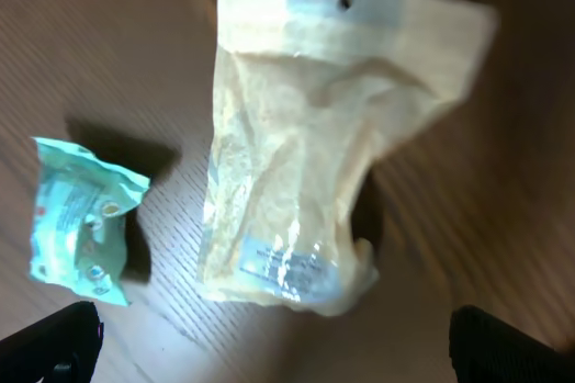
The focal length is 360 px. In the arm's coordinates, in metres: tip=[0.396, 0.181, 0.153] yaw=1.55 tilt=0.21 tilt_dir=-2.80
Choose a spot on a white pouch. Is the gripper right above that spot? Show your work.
White pouch: at (337, 76)
Going straight down, the gripper lands at: (290, 200)
Gap right in the image ≈ 0.025 m
Gap up in the image ≈ 0.073 m
Image right, in the arm's axes = (cos(yaw), sin(yaw)) = (cos(1.55), sin(1.55)) = (0.021, 1.000)
Image up, in the arm's axes = (-sin(yaw), cos(yaw)) = (-1.000, 0.021)
Move = gap right × image right + gap up × image up = 0.025 × (0.021, 1.000) + 0.073 × (-1.000, 0.021) = (-0.072, 0.027) m
Goal = tip + move = (0.396, 0.181) + (-0.072, 0.027) = (0.324, 0.208) m
Length of the move = √((-0.072)² + 0.027²) = 0.077 m
Lined up (within 0.02 m)? 0.077 ≥ 0.02, so no
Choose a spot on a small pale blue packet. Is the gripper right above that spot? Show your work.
Small pale blue packet: at (89, 192)
Going straight down, the gripper lands at: (290, 200)
Gap right in the image ≈ -0.127 m
Gap up in the image ≈ 0.001 m
Image right, in the arm's axes = (cos(yaw), sin(yaw)) = (cos(1.55), sin(1.55)) = (0.021, 1.000)
Image up, in the arm's axes = (-sin(yaw), cos(yaw)) = (-1.000, 0.021)
Move = gap right × image right + gap up × image up = -0.127 × (0.021, 1.000) + 0.001 × (-1.000, 0.021) = (-0.004, -0.127) m
Goal = tip + move = (0.396, 0.181) + (-0.004, -0.127) = (0.392, 0.054) m
Length of the move = √((-0.004)² + (-0.127)²) = 0.127 m
Lined up (within 0.02 m)? 0.127 ≥ 0.02, so no
